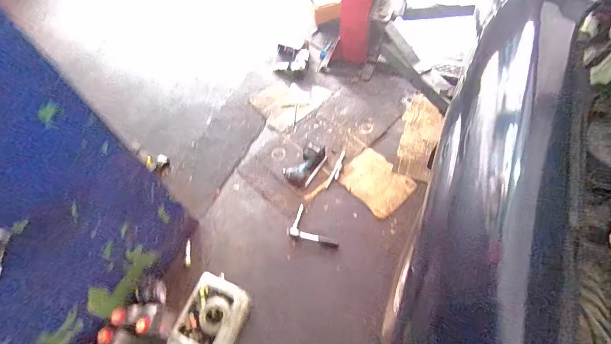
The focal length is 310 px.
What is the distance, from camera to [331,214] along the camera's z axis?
64.53 inches

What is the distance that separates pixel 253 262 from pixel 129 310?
553 millimetres

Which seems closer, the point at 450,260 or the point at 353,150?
the point at 450,260

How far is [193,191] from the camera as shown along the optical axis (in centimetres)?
176.1

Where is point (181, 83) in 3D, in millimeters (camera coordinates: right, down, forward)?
(-895, -638, 2243)

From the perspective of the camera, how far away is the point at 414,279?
24.75 inches

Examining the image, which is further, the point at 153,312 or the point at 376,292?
the point at 376,292

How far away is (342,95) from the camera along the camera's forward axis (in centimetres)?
214.4

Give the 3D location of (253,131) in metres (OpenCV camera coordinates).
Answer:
(-0.332, -0.263, 2.003)

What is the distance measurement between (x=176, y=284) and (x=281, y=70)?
5.130ft

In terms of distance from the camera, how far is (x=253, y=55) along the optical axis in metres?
2.494

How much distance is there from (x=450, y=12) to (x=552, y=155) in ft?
6.439

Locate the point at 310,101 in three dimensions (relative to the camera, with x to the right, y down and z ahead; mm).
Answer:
(35, -485, 2140)

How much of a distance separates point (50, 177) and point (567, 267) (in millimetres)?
1180

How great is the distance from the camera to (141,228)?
1.287 metres

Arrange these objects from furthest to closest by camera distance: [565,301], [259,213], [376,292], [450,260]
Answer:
[259,213] → [376,292] → [450,260] → [565,301]

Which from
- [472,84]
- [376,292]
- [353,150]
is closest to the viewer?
[472,84]

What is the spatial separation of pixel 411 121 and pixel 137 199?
157.6cm

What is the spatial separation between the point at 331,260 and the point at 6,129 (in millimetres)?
1274

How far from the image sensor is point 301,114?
2076mm

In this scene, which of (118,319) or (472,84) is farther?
(118,319)

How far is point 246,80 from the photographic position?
2.251 metres

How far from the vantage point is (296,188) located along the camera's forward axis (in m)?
1.733
